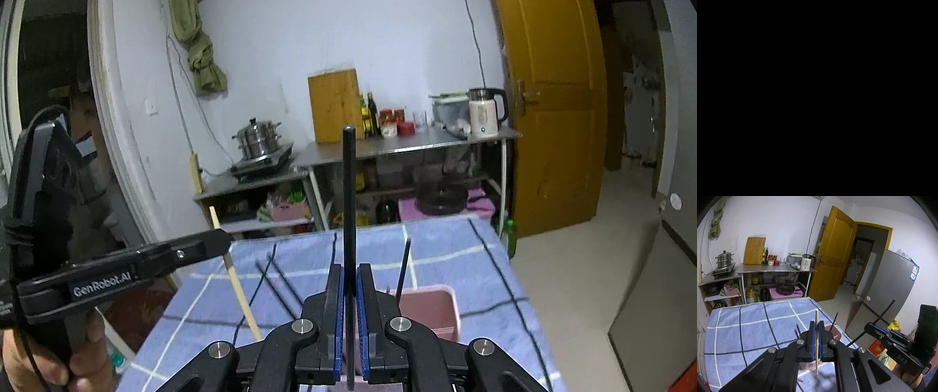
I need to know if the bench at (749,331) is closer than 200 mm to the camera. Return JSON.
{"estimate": false}
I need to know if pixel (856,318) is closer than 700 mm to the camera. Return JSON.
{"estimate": false}
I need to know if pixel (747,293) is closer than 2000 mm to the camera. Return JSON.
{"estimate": true}
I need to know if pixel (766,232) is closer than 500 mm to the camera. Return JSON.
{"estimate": false}
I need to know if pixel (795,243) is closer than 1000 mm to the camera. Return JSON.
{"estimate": false}
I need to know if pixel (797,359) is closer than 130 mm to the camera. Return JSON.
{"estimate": true}
